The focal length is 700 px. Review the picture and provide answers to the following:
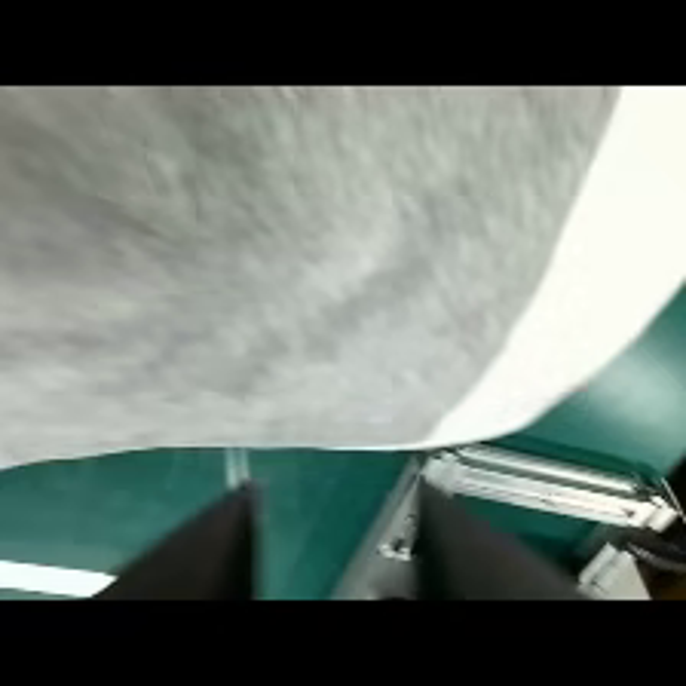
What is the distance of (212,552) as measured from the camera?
0.134 meters

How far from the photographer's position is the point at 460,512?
141 mm

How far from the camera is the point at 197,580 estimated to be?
0.411 feet

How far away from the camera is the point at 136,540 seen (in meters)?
0.433

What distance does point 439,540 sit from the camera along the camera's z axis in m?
0.149

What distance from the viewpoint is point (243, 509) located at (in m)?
0.153

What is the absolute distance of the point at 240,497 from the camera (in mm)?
156

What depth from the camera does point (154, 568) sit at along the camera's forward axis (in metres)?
0.120
